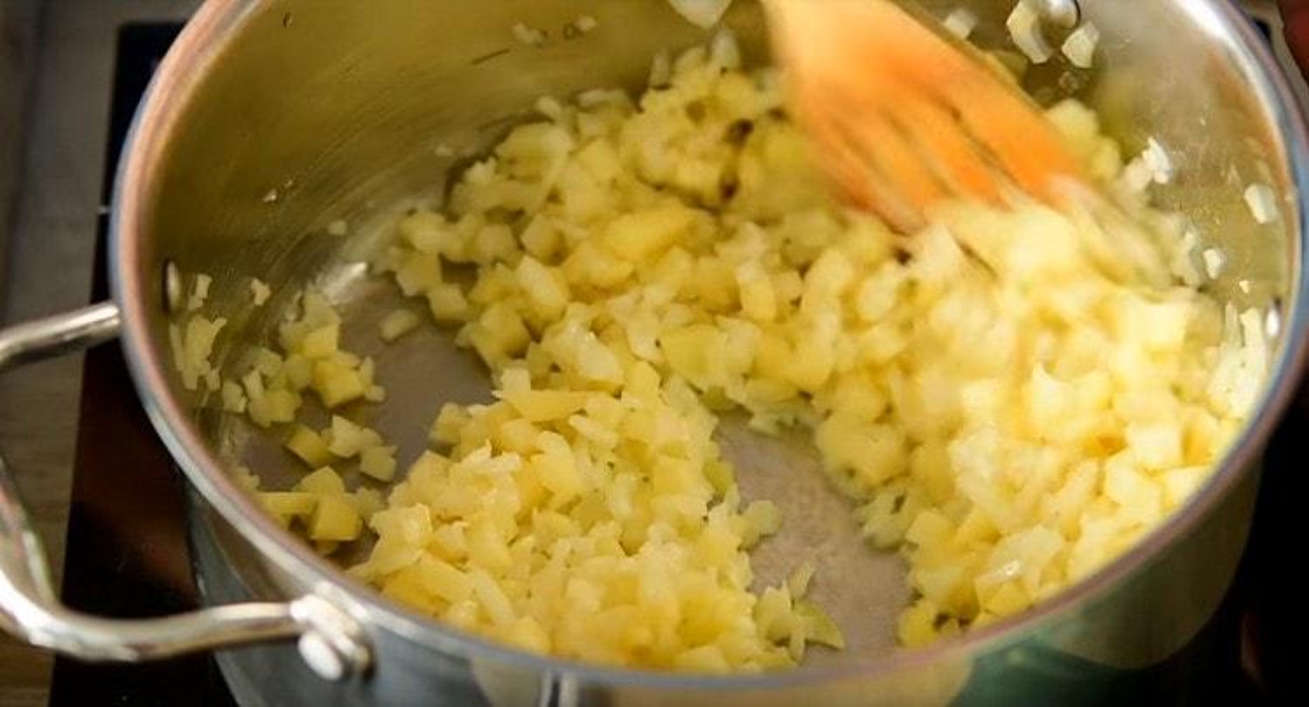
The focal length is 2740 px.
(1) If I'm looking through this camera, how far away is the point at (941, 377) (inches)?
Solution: 20.0
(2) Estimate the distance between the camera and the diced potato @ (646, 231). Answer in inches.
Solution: 20.8
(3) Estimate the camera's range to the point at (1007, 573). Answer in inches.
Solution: 18.5
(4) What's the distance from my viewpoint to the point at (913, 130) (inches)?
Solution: 20.3
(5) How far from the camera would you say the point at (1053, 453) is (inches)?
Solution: 19.3
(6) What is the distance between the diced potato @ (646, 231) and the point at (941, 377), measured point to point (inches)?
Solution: 2.5
